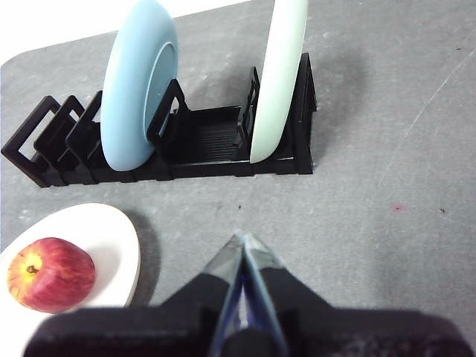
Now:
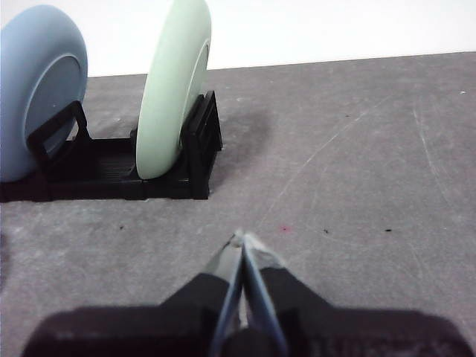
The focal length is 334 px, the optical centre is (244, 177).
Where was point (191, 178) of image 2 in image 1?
[296, 157]
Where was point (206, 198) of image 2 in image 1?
[311, 172]
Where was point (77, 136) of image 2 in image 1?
[179, 111]
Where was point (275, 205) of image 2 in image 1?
[384, 179]
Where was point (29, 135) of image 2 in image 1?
[147, 130]
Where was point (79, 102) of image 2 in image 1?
[176, 79]
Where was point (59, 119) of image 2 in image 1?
[165, 104]
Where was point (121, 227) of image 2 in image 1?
[240, 207]
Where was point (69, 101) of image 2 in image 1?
[168, 82]
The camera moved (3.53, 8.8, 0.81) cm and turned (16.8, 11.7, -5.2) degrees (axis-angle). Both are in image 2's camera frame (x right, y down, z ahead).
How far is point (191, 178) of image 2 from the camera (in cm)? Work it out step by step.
Match in image 1: (296, 157)
Lens distortion: small
With the camera's turn undone = (296, 157) rotated by (-16.8, -11.7, 5.2) degrees = (225, 258)
Disparity in y = 258 - 178 = 80 px
Pixels from centre = 258 - 177 = 81 px
Depth = (focal length * move down - pixels from centre * move ahead) / disparity = (334 * 8.8 - 81 * 0.81) / 80 = (2939.2 - 65.61) / 80 = 2873.59 / 80 = 35.9 cm
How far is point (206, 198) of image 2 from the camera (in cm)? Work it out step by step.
Match in image 1: (311, 172)
Lens distortion: small
With the camera's turn undone = (311, 172) rotated by (-16.8, -11.7, 5.2) degrees = (238, 275)
Disparity in y = 275 - 198 = 77 px
Pixels from centre = 275 - 177 = 98 px
Depth = (focal length * move down - pixels from centre * move ahead) / disparity = (334 * 8.8 - 98 * 0.81) / 77 = (2939.2 - 79.38) / 77 = 2859.82 / 77 = 37.1 cm
